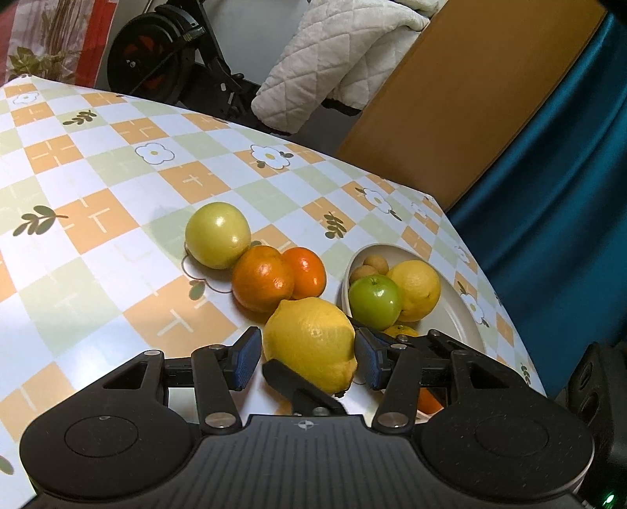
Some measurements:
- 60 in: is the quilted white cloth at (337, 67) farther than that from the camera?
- nope
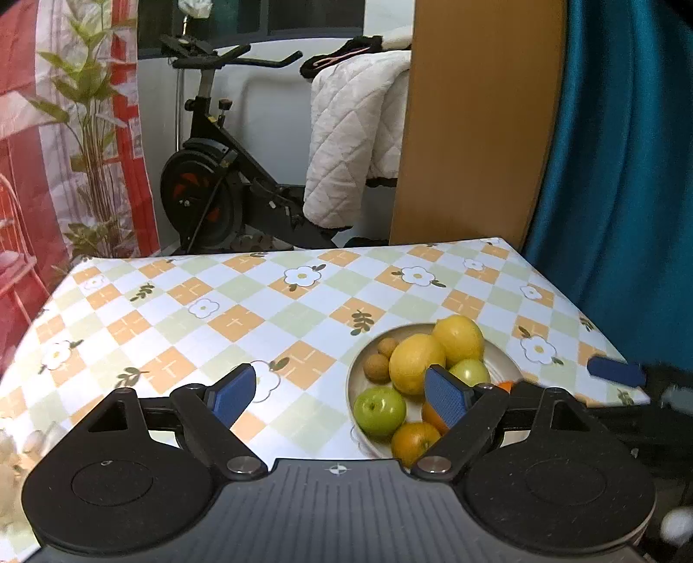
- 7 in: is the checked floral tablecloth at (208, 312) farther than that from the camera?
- yep
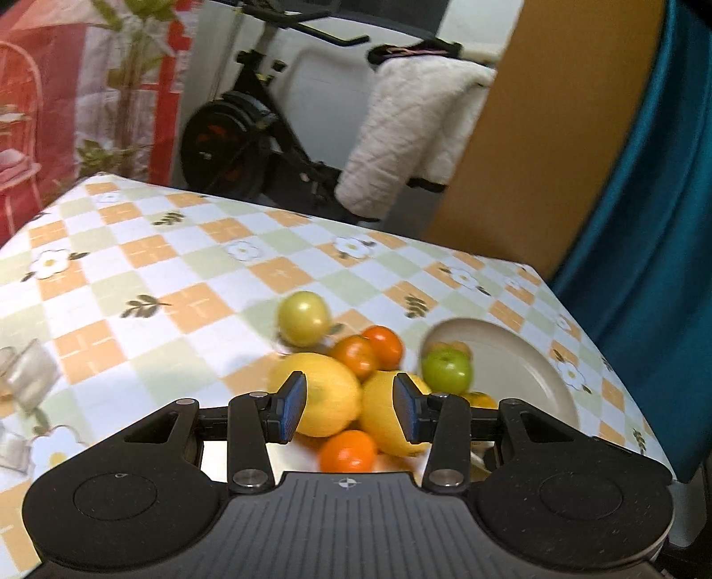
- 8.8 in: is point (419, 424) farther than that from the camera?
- nope
